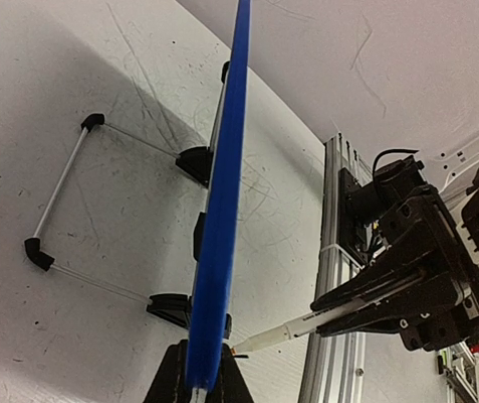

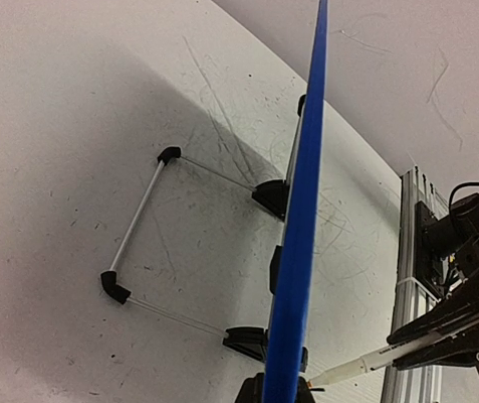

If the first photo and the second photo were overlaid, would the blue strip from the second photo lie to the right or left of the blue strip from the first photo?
right
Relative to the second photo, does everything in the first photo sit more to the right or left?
left
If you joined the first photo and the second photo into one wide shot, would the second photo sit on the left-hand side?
yes
